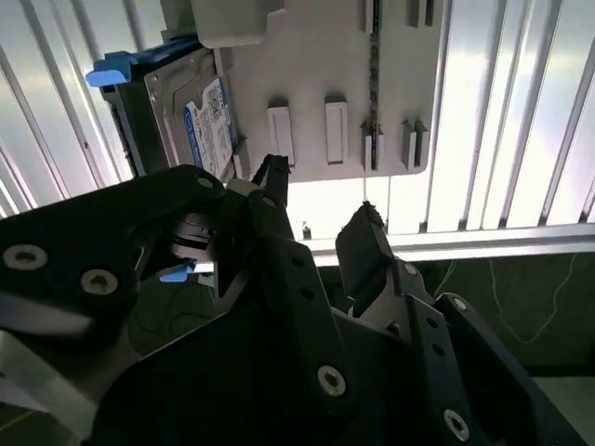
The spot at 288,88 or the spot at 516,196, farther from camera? The spot at 516,196 is farther.
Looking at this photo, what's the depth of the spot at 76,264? Approximately 6.4 cm.
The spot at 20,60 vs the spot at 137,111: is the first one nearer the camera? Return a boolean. False
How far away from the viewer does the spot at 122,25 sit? I'd estimate 28.7 cm.
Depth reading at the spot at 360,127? Roughly 31.6 cm from the viewpoint.
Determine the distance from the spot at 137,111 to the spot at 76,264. Just about 12.2 cm.
